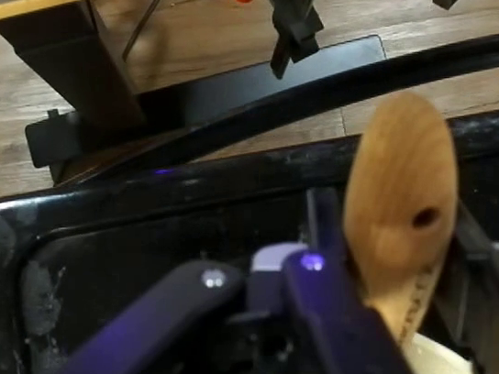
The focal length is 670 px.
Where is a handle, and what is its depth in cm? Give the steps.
Position in the image: (403, 180)
Endpoints: (345, 204), (453, 229)
Span in pixels = √((453 - 345)² + (229 - 204)²) = 111 px
True span ≈ 2.4 cm
Depth = focal length · true span / span in pixels = 670 · 2.4 / 111 = 14.5 cm
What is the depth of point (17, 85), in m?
1.264
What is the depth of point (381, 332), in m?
0.099
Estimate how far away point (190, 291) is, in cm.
11.7
